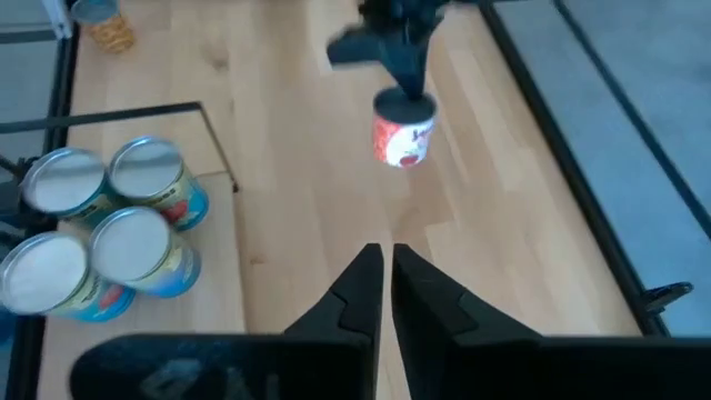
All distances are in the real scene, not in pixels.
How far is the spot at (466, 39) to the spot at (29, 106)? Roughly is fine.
72 centimetres.
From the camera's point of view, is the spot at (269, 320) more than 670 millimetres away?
Nope.
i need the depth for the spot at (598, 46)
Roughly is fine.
193 centimetres.
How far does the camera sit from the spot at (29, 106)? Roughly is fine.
53 centimetres.
